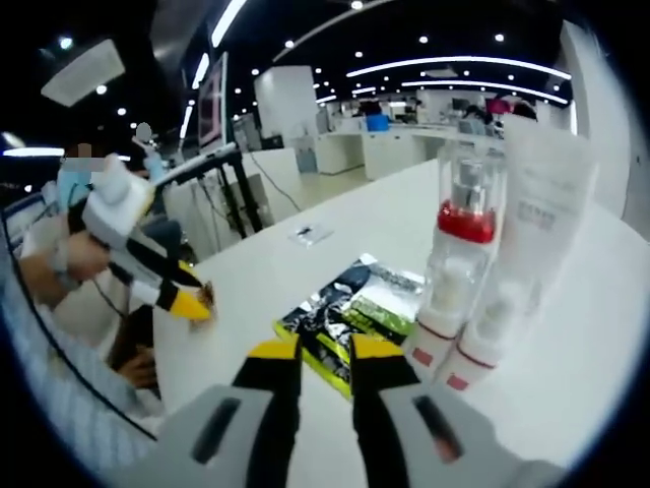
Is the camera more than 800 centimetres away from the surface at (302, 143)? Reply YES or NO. NO.
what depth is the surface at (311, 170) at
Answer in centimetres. About 388 centimetres.
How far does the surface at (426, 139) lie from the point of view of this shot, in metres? About 2.19 metres from the camera.
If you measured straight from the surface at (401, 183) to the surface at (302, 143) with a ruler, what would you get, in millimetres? About 3537 millimetres apart.
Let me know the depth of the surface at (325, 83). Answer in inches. Approximately 166 inches.
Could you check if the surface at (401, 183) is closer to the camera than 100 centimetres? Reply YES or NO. YES.
